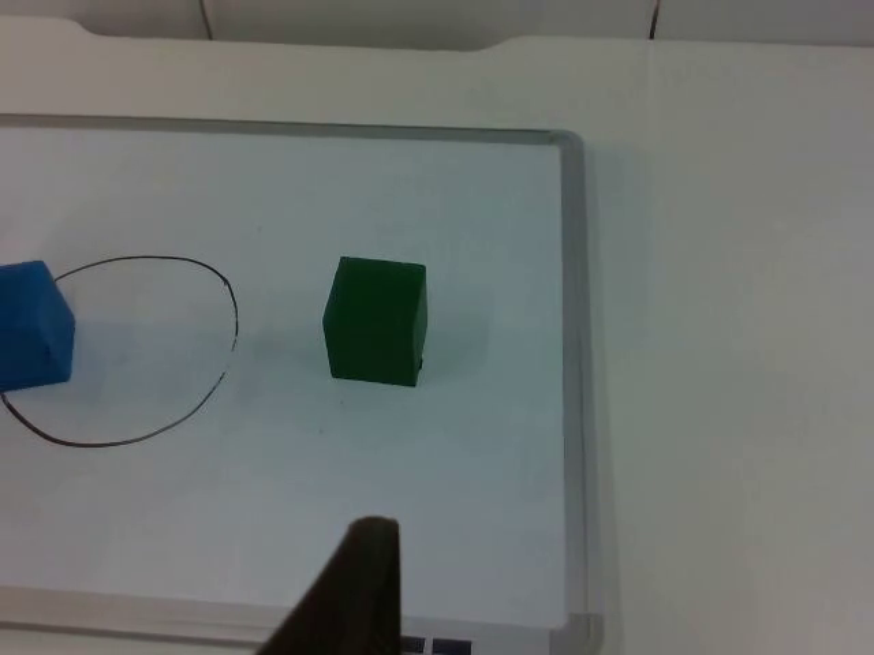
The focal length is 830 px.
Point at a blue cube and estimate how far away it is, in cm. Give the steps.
Location: (37, 324)
Endpoints: (37, 261), (37, 385)
Size in pixels = 385 - 261 = 124 px
Real size ≈ 6.9 cm
Distance = focal length · real size / size in pixels = 830 · 6.9 / 124 = 46.2 cm
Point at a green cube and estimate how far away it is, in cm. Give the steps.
Location: (374, 321)
Endpoints: (368, 380), (381, 261)
Size in pixels = √((381 - 368)² + (380 - 261)²) = 120 px
Real size ≈ 6.7 cm
Distance = focal length · real size / size in pixels = 830 · 6.7 / 120 = 46.3 cm
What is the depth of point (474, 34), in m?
0.74
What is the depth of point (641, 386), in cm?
47.0
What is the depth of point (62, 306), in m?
0.48
